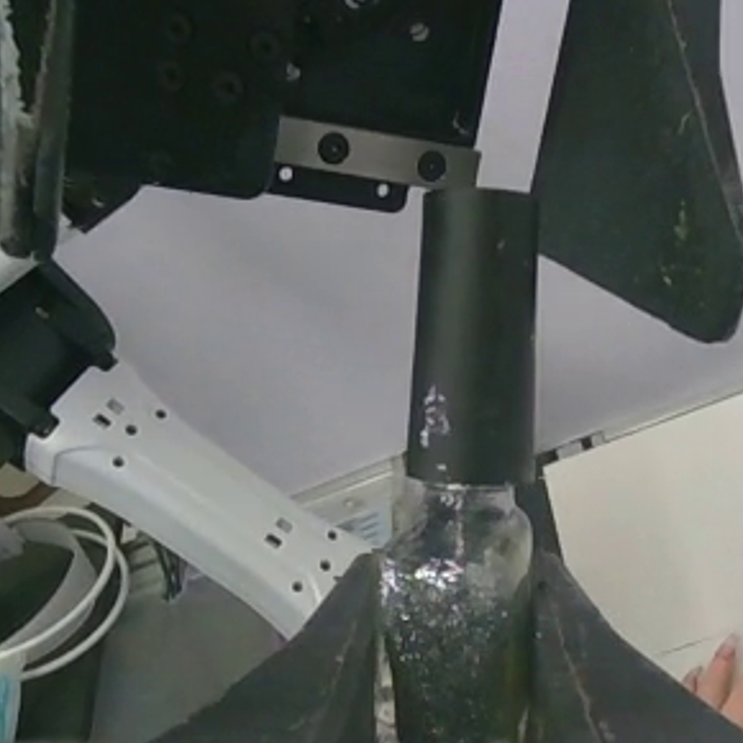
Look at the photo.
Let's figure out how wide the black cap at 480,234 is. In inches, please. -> About 0.6 in across.
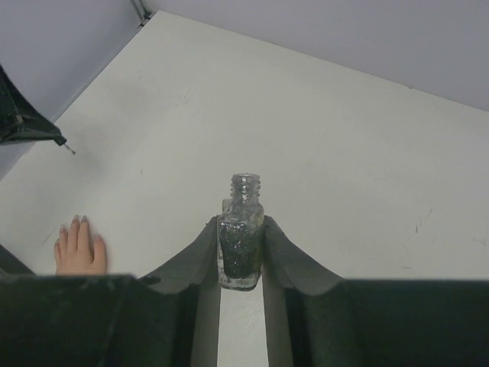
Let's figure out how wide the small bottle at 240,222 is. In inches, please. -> About 0.7 in across.
